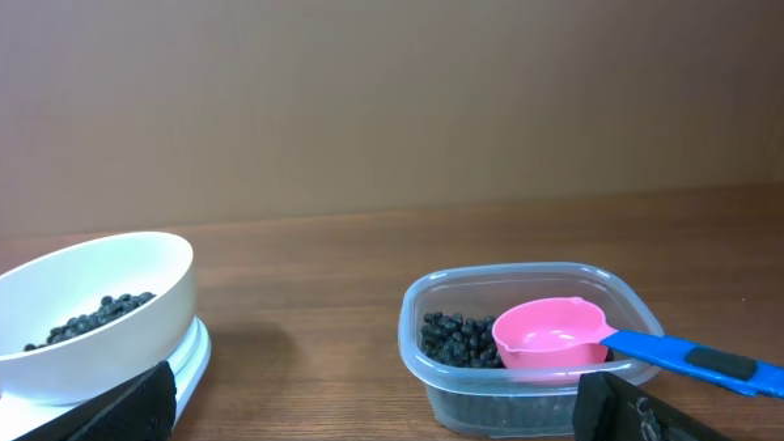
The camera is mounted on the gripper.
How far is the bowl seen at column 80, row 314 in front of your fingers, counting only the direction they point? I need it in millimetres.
240 mm ahead.
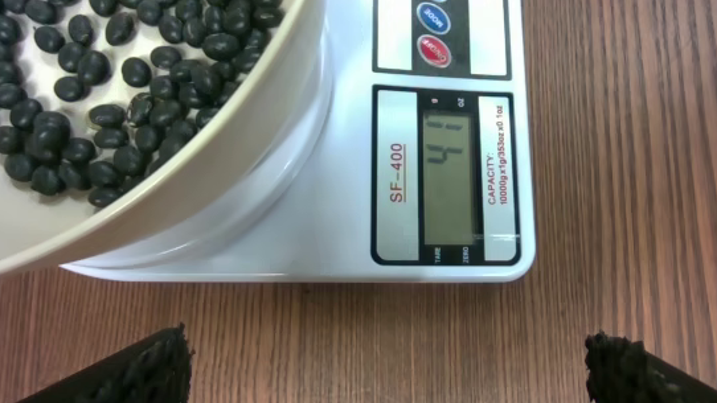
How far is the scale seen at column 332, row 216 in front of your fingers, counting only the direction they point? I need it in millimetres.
66 mm ahead.
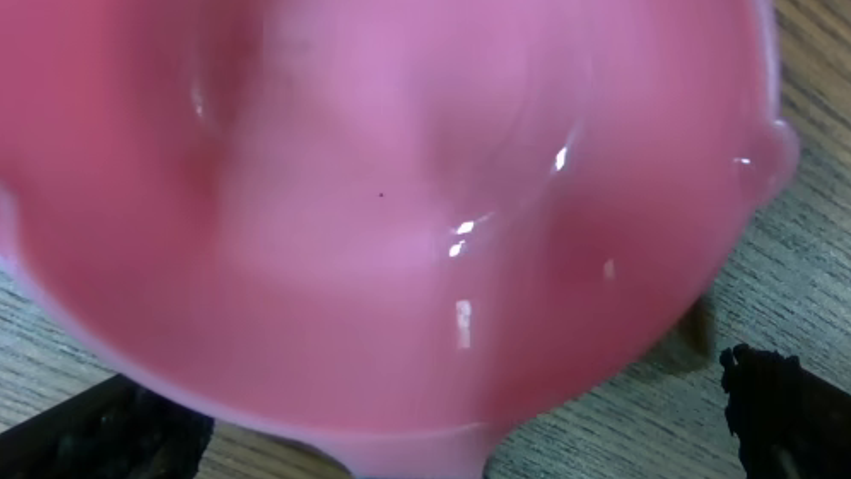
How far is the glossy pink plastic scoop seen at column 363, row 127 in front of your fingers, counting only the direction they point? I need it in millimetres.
10 mm ahead.
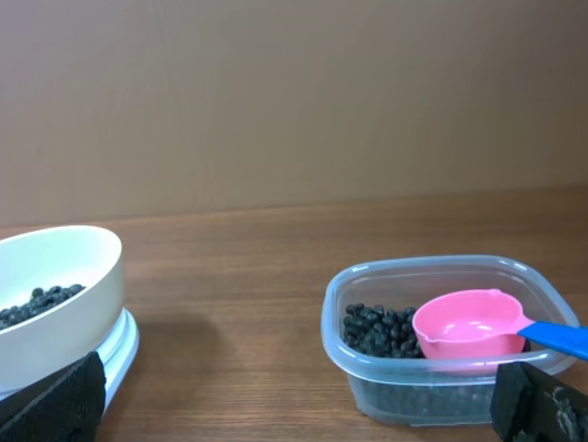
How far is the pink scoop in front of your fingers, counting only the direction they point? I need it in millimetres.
168 mm ahead.
